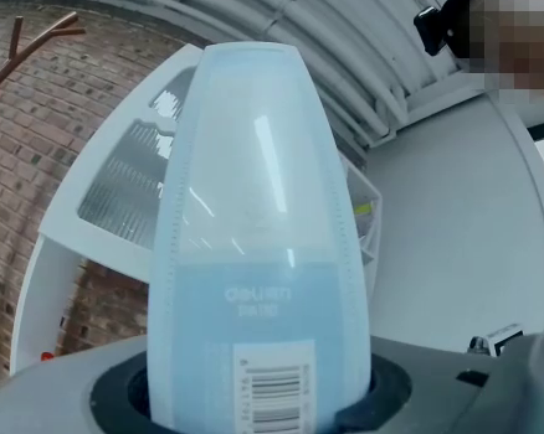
### In this photo, does pixel (x=362, y=88) lie less than 600 mm from the point the shot was taken from? Return a boolean.
false

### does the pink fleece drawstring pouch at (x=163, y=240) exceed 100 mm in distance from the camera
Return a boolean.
I can't see the pink fleece drawstring pouch here.

### Estimate how far from the lens the case at (x=258, y=267) is. Tell me briefly.
Approximately 65 mm.

### is there a barcode label here
Return a boolean.
true

### Next, the distance between pixel (x=123, y=192) and pixel (x=313, y=242). Answer in a sentence.
It's about 387 mm.

